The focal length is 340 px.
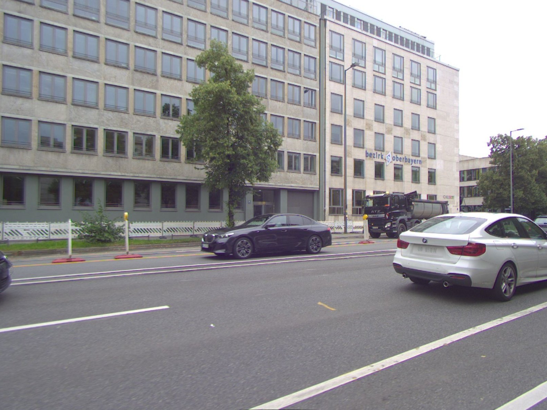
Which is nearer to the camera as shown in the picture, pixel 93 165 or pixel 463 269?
pixel 463 269

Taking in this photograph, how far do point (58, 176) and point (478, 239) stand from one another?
24.2m

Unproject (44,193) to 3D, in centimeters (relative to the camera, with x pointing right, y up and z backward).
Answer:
(-1778, 89, -2649)

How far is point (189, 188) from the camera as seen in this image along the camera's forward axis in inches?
1238

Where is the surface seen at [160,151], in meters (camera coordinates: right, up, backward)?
(-8.33, 3.74, -24.93)

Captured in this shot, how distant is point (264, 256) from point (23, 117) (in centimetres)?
1927

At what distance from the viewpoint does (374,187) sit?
36.0 meters

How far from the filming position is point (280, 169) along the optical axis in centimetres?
2997

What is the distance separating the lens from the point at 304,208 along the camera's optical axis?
3198 cm

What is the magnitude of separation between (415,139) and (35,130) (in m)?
36.7

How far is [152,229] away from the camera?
24.8 metres

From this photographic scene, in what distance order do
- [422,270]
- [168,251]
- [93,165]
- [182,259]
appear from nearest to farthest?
[422,270] < [182,259] < [168,251] < [93,165]

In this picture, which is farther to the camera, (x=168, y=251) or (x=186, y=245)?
(x=186, y=245)

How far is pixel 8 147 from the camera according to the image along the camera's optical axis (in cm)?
2045

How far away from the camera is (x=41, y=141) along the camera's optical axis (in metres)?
21.3

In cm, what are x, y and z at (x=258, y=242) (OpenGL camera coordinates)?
(-50, -118, -1122)

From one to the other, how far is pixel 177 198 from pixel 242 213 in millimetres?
5562

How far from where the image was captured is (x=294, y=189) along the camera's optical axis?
31486mm

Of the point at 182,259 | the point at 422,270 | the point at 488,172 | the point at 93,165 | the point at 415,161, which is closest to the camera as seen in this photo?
the point at 422,270

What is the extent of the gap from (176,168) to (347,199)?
17230 millimetres

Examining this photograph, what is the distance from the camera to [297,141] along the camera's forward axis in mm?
30961

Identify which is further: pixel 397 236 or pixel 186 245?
pixel 186 245

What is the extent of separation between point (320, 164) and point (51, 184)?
22.8 meters
